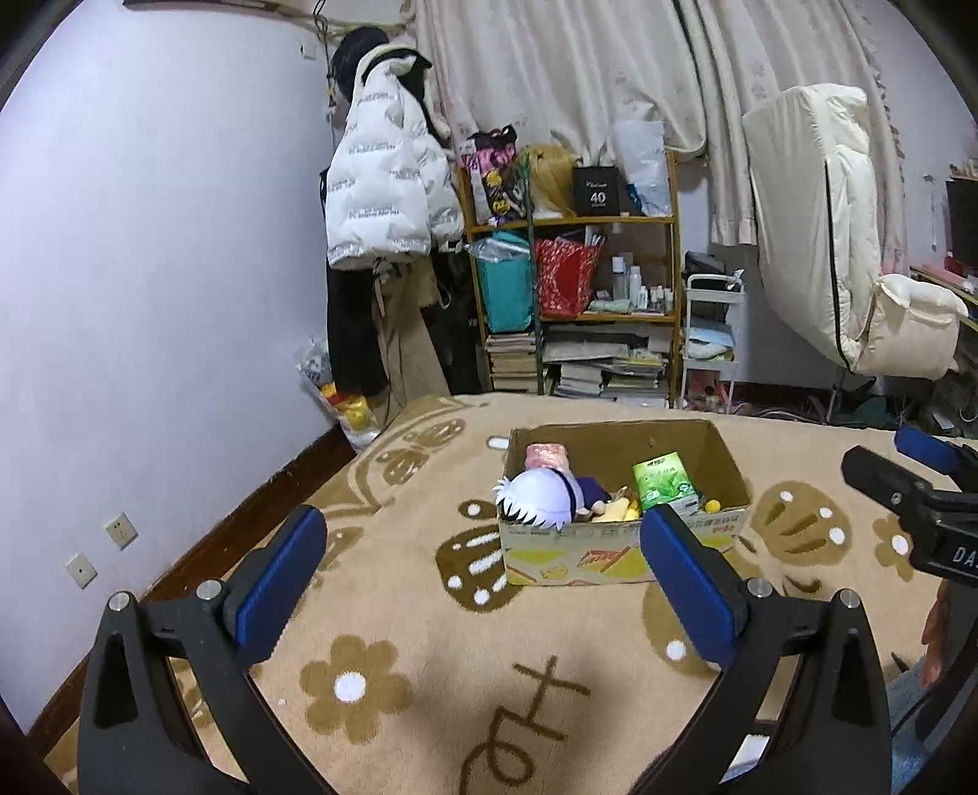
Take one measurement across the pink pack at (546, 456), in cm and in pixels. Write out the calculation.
True size: about 4.6 cm
Edge pixels: (526, 454), (567, 459)
Apparent size = sqrt((567 - 526)^2 + (459 - 454)^2) = 41 px
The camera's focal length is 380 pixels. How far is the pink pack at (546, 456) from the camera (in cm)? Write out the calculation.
Depth = focal length * true size / apparent size = 380 * 4.6 / 41 = 42.6 cm
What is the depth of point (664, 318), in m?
1.09
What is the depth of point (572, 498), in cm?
30.7
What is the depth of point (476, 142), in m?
0.95
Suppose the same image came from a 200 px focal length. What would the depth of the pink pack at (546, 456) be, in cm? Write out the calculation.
Depth = focal length * true size / apparent size = 200 * 4.6 / 41 = 22.4 cm
